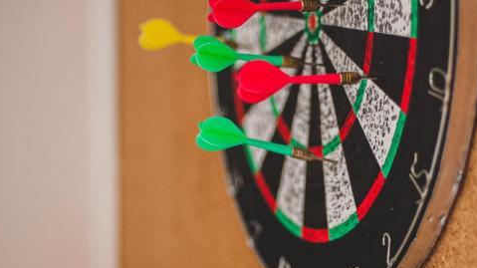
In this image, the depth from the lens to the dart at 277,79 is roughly 85.3 cm.
